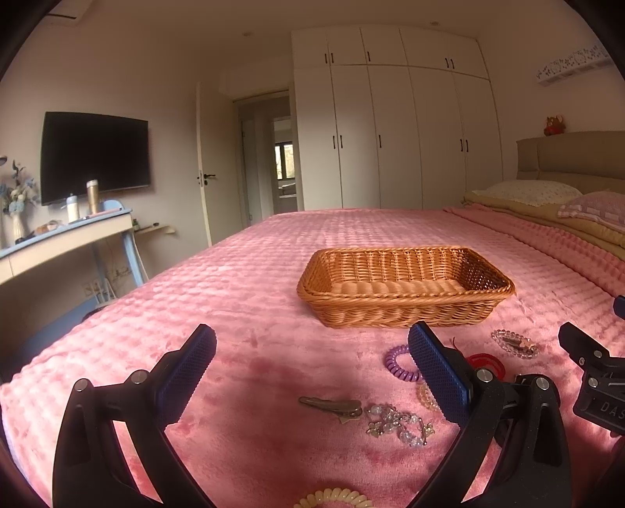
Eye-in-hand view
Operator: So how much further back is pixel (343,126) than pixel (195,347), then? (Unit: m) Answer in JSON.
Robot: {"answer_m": 1.84}
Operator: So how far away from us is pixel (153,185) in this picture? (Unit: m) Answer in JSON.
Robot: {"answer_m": 1.56}
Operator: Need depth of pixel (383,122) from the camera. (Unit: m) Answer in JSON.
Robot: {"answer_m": 1.87}
